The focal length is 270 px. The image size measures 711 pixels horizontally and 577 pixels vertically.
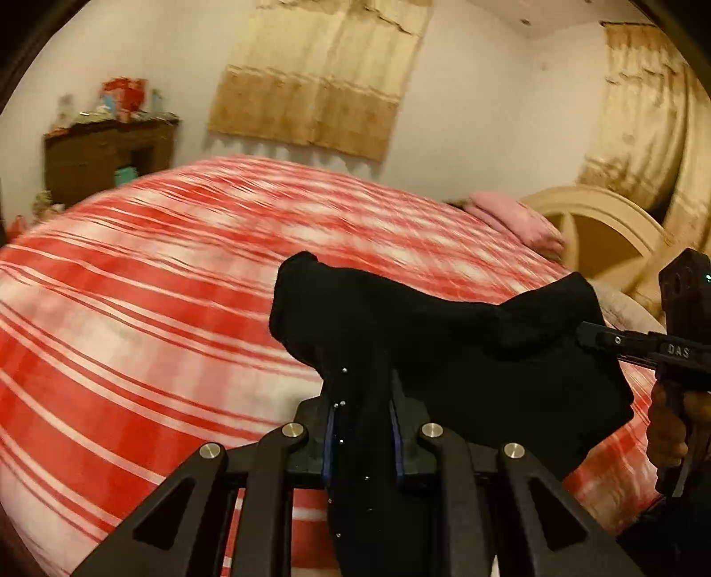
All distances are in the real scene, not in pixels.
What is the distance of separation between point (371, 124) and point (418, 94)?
53.0 cm

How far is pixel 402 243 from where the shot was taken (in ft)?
1.84

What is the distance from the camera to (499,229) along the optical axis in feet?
4.25

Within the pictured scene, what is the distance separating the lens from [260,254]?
0.35 metres

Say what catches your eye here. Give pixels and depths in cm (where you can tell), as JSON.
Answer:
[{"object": "cream headboard", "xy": [591, 213]}, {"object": "black pants", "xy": [467, 351], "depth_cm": 16.4}, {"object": "red-and-white plaid bed", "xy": [156, 289], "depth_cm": 21.8}]

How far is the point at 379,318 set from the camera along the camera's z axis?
0.485ft

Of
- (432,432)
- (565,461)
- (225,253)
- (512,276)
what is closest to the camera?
(432,432)

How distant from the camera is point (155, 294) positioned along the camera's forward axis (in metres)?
0.21

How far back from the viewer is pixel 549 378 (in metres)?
0.16

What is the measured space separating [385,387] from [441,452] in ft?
0.15

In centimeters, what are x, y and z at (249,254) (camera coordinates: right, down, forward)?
(-14.3, -6.8, 33.6)

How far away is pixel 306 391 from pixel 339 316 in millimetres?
89

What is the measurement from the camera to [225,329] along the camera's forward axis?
21.9cm

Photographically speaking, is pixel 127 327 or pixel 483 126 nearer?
pixel 127 327

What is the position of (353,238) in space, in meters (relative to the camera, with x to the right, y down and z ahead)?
(-0.009, -0.128, 0.498)

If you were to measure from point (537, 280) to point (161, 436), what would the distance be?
2.993ft

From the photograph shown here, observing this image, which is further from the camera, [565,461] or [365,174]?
[365,174]

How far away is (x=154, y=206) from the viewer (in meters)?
0.36
